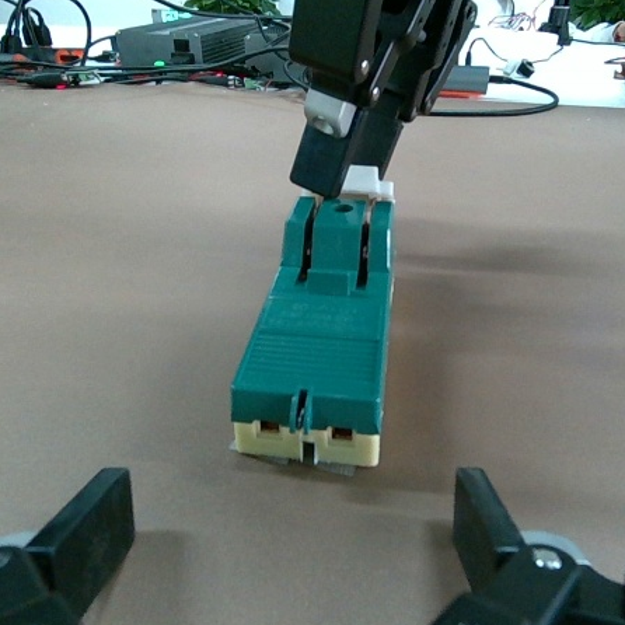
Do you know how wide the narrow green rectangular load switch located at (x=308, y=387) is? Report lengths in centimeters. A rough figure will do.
Something like 4 cm.
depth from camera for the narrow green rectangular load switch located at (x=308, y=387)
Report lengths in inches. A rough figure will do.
Approximately 6 in.
